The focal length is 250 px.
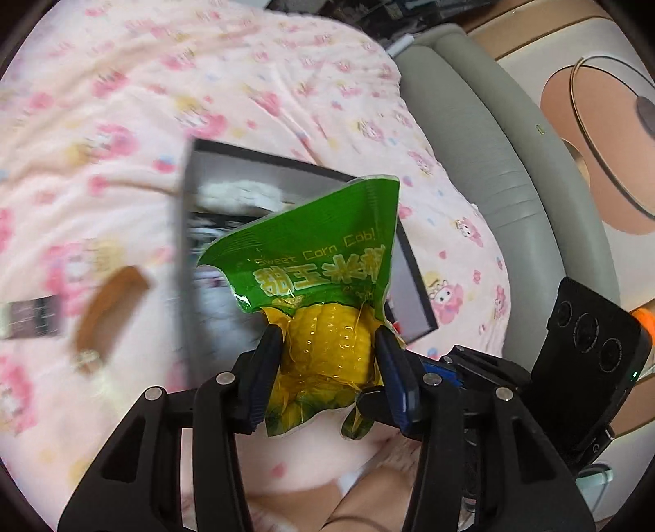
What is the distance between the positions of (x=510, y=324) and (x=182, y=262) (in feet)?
2.697

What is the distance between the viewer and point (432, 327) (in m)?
0.322

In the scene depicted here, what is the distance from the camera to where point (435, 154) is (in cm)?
76.9

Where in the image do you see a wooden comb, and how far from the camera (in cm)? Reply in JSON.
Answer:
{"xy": [110, 311], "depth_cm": 17.0}

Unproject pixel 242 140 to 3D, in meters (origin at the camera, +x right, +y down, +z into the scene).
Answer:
(-0.128, -0.197, 0.337)

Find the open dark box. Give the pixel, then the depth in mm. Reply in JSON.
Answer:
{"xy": [188, 229], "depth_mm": 214}

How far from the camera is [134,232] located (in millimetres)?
211

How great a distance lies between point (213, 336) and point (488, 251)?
0.580m

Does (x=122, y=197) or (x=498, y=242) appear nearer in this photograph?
(x=122, y=197)

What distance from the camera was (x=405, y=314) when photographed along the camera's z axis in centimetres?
35.8

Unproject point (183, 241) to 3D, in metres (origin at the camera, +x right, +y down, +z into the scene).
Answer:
(-0.131, -0.024, 0.205)

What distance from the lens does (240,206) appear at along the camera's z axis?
0.249m

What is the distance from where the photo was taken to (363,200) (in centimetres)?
9.1

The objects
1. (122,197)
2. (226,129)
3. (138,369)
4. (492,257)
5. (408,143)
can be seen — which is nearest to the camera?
(138,369)

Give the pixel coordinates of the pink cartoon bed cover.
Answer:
(123,122)

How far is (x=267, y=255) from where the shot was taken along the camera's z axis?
12.0 centimetres

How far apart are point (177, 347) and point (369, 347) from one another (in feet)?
0.639

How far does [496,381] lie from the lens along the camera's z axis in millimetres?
114

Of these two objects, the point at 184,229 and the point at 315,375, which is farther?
the point at 184,229

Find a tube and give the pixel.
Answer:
[30,317]

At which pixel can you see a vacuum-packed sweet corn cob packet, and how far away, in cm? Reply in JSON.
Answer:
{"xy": [327, 303], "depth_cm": 12.3}

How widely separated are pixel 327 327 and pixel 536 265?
788 mm
